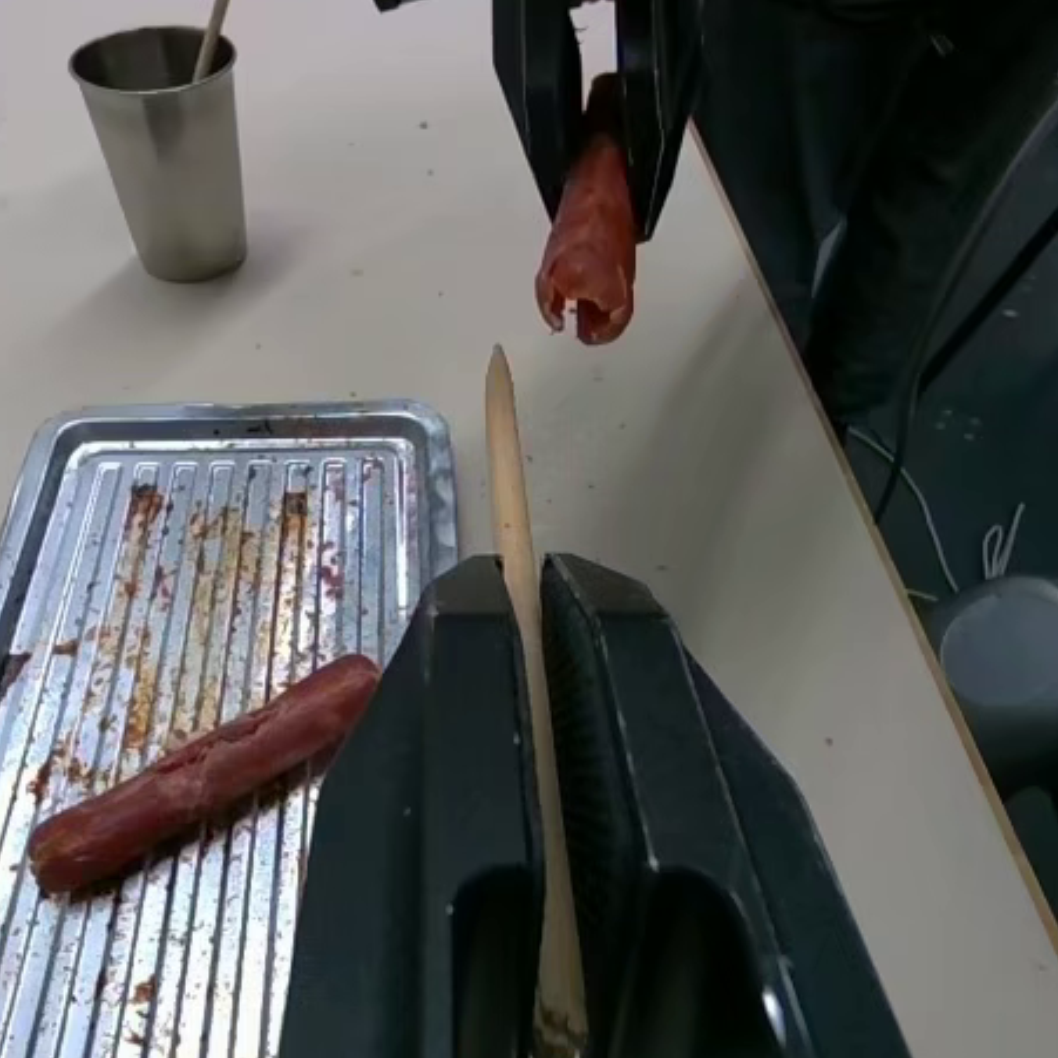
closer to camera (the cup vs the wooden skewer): the wooden skewer
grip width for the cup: 0.052 metres
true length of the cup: 0.099 metres
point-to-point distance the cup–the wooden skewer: 0.305 metres
